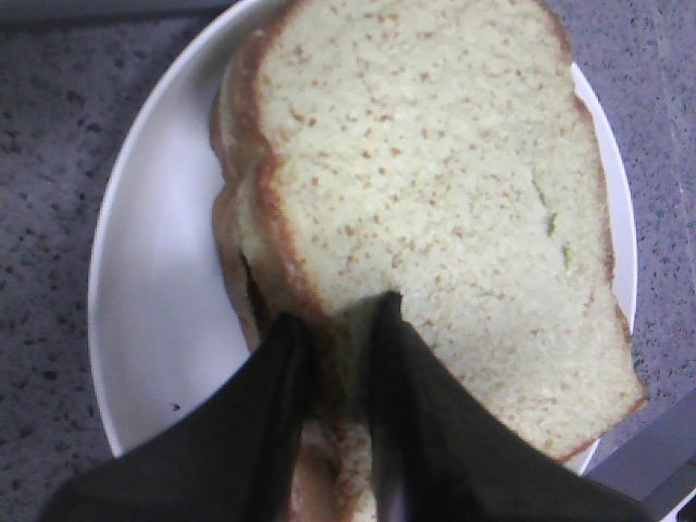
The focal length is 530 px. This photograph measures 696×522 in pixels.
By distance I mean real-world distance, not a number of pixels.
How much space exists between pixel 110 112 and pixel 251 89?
4.5 cm

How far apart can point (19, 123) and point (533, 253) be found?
0.430ft

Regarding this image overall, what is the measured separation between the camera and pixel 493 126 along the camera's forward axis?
0.138 m

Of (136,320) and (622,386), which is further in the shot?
(622,386)

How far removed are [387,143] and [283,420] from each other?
6.5 centimetres

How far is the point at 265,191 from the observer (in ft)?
0.359

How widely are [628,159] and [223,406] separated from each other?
8.34 inches

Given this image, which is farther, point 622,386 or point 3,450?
point 622,386

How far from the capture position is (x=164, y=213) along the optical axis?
0.133m

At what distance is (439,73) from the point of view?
13.0cm

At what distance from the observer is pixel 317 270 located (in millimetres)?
116

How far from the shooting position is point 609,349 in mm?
162

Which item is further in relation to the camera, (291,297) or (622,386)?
(622,386)

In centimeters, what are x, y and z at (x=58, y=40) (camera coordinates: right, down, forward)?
(-6.8, -4.6, 12.6)

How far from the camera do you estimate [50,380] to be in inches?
4.98

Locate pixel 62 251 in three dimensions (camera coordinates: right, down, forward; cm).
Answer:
(-6.8, 0.4, 12.7)

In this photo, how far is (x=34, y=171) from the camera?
4.88 inches

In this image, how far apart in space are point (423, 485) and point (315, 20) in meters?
0.092

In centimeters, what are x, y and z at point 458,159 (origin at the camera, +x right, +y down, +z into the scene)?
(2.7, -1.9, 13.3)

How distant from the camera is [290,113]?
0.367 feet

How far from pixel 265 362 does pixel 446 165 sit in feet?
0.216

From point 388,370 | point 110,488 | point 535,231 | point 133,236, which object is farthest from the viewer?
point 535,231

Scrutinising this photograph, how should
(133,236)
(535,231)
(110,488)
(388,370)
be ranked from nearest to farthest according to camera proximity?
(110,488)
(388,370)
(133,236)
(535,231)
